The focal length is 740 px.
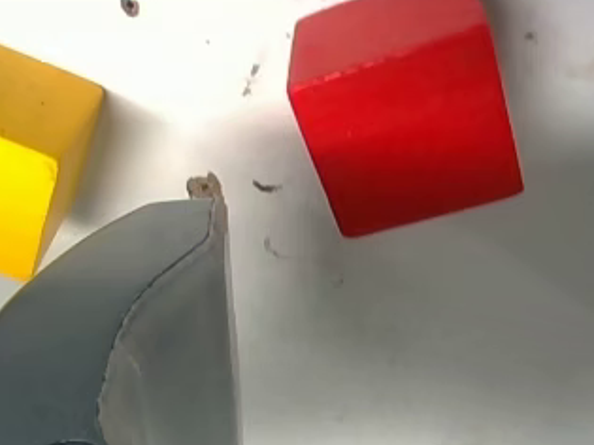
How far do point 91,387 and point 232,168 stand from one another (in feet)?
0.442

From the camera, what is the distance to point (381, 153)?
158 mm

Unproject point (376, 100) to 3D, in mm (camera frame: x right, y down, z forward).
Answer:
(15, -24, 152)

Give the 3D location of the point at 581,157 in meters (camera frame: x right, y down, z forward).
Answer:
(0.073, -0.016, 0.202)

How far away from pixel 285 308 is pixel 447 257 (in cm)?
5.3

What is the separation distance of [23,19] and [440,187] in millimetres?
113

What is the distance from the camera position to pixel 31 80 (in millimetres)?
183

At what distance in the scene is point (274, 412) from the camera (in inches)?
10.39

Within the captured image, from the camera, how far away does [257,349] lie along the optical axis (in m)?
0.248

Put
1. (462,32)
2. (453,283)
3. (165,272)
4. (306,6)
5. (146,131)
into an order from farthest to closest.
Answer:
1. (453,283)
2. (146,131)
3. (306,6)
4. (462,32)
5. (165,272)

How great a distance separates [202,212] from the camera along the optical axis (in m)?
0.113

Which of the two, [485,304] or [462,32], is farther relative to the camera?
[485,304]

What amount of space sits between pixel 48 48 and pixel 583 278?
6.47 inches

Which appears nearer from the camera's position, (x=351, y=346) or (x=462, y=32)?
(x=462, y=32)

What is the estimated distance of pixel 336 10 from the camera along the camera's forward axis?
0.178 metres

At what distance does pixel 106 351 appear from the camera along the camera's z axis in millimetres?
83

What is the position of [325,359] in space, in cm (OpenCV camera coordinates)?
(0.9, 4.6, 24.8)

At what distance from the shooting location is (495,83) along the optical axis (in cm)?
14.8

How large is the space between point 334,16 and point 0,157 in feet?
0.274

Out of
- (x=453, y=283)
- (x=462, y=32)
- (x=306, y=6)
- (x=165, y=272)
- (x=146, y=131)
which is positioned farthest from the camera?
(x=453, y=283)

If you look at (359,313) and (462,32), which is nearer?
(462,32)

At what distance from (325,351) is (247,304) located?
1.25 inches

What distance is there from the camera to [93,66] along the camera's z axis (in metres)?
0.193
